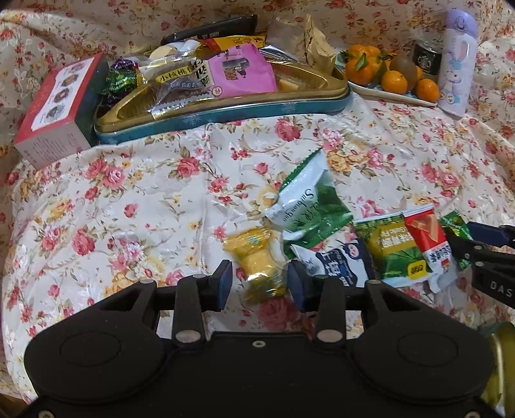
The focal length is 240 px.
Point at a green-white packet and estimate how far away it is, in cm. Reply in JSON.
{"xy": [308, 211], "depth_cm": 16.3}
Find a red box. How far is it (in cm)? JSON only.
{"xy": [67, 109], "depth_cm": 17.2}
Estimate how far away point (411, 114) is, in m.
0.27
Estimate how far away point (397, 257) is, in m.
0.15
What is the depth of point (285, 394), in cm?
4.1
